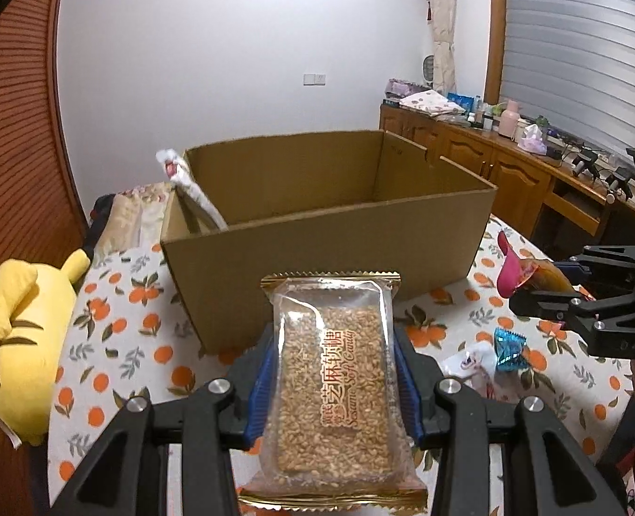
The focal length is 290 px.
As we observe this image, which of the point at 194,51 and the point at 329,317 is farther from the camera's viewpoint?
the point at 194,51

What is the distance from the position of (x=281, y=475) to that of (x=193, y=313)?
0.16m

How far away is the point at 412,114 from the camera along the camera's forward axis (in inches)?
70.63

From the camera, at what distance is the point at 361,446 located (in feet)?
0.25

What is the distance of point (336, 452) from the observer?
7.5 centimetres

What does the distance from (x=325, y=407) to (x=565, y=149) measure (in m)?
1.82

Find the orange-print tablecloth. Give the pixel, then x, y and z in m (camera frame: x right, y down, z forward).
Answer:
(118, 335), at (-0.210, 0.080, 0.243)

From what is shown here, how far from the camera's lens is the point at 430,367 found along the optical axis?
0.09 m

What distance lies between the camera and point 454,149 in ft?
5.02

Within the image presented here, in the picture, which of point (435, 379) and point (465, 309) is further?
point (465, 309)

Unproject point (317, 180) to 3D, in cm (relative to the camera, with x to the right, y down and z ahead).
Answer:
(-0.1, -11.8, 42.6)

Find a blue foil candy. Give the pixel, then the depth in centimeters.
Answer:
[508,349], 21.8 centimeters

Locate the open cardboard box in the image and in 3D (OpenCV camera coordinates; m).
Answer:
[320,245], at (0.002, -0.009, 0.204)

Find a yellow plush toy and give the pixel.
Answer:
(25, 349)

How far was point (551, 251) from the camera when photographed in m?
1.26

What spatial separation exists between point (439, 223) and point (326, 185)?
0.23 m

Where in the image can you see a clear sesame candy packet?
(334, 396)

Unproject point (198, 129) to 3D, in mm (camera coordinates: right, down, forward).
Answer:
(-841, -885, 1752)

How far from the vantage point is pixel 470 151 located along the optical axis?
141.1cm

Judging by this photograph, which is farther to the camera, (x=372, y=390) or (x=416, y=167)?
(x=416, y=167)

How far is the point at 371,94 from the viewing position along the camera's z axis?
202.5 centimetres

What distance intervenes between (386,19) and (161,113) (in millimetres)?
1832
